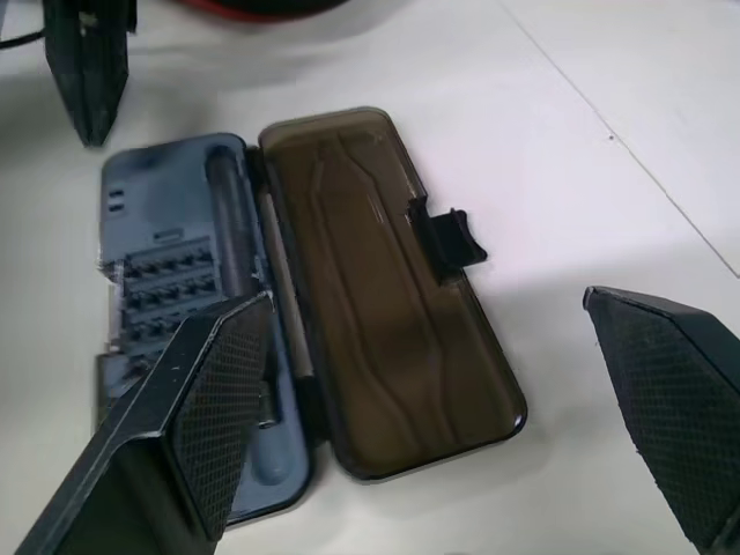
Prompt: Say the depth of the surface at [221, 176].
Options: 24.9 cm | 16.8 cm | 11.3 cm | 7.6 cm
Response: 24.9 cm

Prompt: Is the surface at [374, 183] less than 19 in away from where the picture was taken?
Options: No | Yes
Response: Yes

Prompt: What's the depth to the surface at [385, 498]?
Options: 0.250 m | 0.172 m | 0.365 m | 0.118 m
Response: 0.172 m

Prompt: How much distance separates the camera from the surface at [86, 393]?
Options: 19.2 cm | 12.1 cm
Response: 19.2 cm

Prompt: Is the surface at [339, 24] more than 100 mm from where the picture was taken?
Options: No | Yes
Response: Yes

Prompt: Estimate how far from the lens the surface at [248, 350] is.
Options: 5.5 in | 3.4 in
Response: 3.4 in

